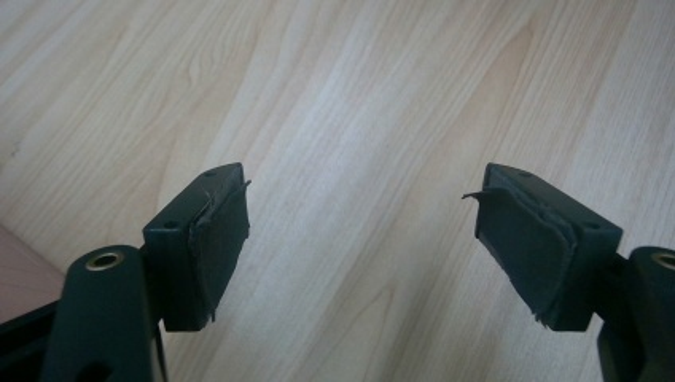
The surface at (573, 32) is it farther from camera than the surface at (210, 67)?
[A] Yes
[B] No
Answer:
B
Determine whether the surface at (279, 257) is located at a distance greater than 0.2 meters from the camera.
[A] Yes
[B] No
Answer:
B
closer to camera: the surface at (19, 32) or the surface at (527, 53)?
[A] the surface at (19, 32)
[B] the surface at (527, 53)
Answer:
B
How far into the scene is the surface at (277, 140), counting from the camera?
[A] 0.411 meters
[B] 0.172 meters
[C] 0.634 meters
[D] 0.266 meters
Answer:
B
Estimate the distance that separates the surface at (277, 140) and the surface at (573, 32).
[A] 0.073 meters
[B] 0.152 meters
Answer:
B
Quick one: depth of the surface at (320, 147)?
[A] 0.166 meters
[B] 0.053 meters
[C] 0.094 meters
[D] 0.295 meters
Answer:
A
From the surface at (279, 257), how far is the surface at (320, 147)?
[A] 0.035 meters
[B] 0.055 meters
Answer:
B
